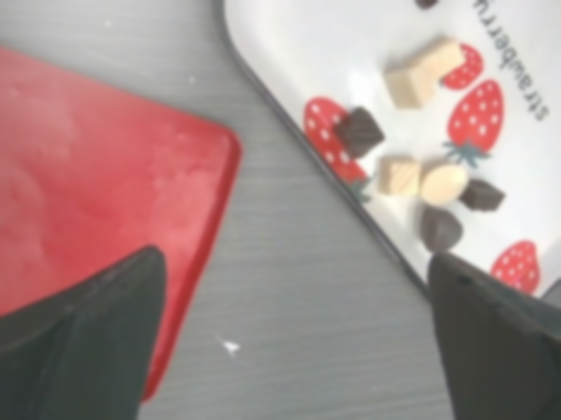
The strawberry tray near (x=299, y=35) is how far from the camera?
From the viewpoint of this photo, the strawberry tray near (x=299, y=35) is 308 mm away.
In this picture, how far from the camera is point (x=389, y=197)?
Along the camera's viewing axis, point (x=389, y=197) is 354 mm out.
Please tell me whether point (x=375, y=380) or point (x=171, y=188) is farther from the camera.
Comparing how far point (x=375, y=380) and point (x=171, y=188) are from the camera, the farther is point (x=375, y=380).
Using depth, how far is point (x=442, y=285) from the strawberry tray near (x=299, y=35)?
Between point (x=442, y=285) and the strawberry tray near (x=299, y=35), the distance is 223 mm.
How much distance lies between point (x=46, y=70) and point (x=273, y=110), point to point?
Taking depth into account, point (x=46, y=70) and point (x=273, y=110) are 133 mm apart.
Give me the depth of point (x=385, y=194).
The camera is separated from point (x=385, y=194) by 343 mm.
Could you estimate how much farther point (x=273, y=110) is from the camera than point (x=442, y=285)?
The distance from the camera to point (x=273, y=110) minus the distance to point (x=442, y=285) comes out to 182 mm.
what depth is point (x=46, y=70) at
Seen from the camera, point (x=46, y=70) lies at a depth of 281 mm.
